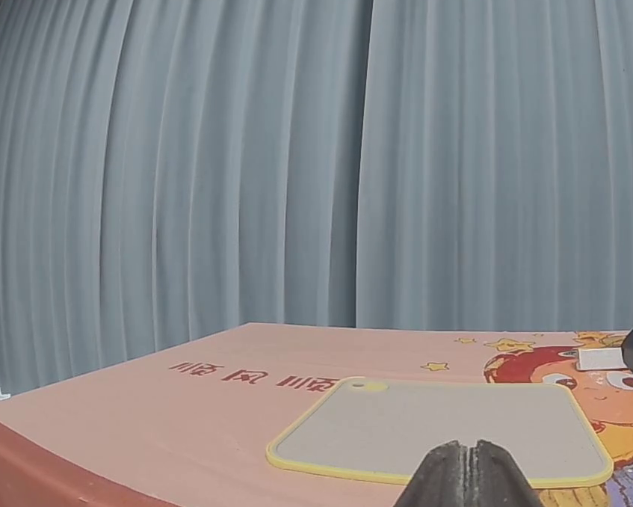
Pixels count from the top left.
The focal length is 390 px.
Which is at a greater distance from the camera, pixel (177, 281) or pixel (551, 233)? Answer in JSON. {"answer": "pixel (177, 281)"}
From this vantage point, how far off is pixel (185, 96)? Measure in m. Answer in JSON. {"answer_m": 1.59}
Guess how far pixel (196, 206) is from the lens. Measure in m. Answer in JSON. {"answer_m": 1.55}
In terms of distance from the camera, does pixel (128, 244) exceed pixel (527, 216)? Answer in JSON. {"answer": true}
i need the depth for pixel (167, 39)
Measure in m. Answer in JSON. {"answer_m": 1.66}
How far would I have to move to get from pixel (128, 244) to pixel (196, 206) in a straight line? Measure in m. Answer in JSON. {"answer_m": 0.41}
